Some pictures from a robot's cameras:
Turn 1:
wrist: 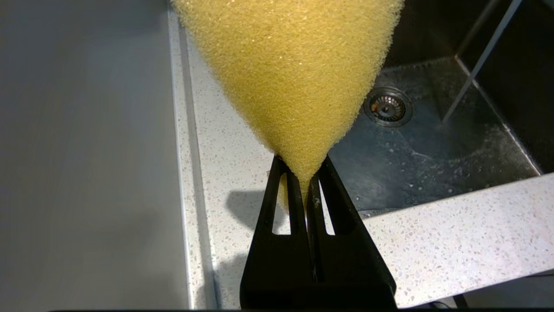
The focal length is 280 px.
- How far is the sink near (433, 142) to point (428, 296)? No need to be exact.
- 0.42 metres.
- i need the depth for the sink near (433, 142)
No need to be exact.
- 0.62 metres.
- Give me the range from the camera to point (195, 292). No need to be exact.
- 0.26 metres.
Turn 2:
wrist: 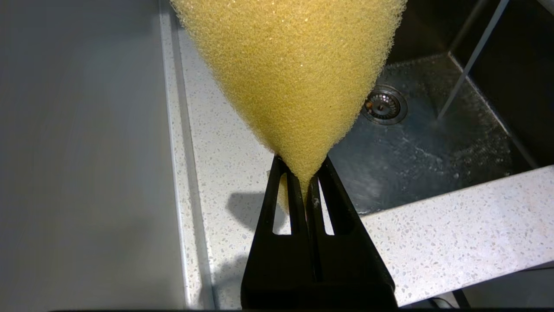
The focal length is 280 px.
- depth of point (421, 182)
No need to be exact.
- 0.58 metres.
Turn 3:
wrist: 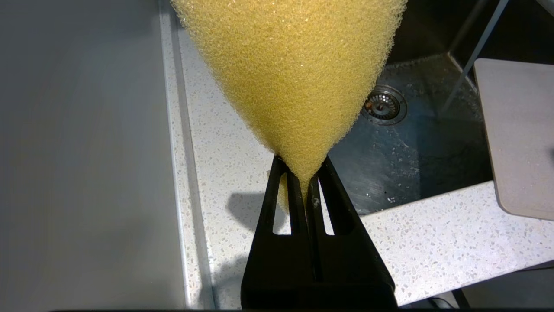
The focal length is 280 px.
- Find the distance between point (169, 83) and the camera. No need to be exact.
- 0.37 metres.
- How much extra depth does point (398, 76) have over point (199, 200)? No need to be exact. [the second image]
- 0.38 metres.
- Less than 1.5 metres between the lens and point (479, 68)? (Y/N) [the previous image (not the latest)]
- Y.
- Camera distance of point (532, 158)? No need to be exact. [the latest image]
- 0.36 metres.
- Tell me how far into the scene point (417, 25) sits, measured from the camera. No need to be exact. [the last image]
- 0.67 metres.
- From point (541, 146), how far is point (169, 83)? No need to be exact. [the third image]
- 0.50 metres.
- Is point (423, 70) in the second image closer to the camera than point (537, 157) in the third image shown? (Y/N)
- N.
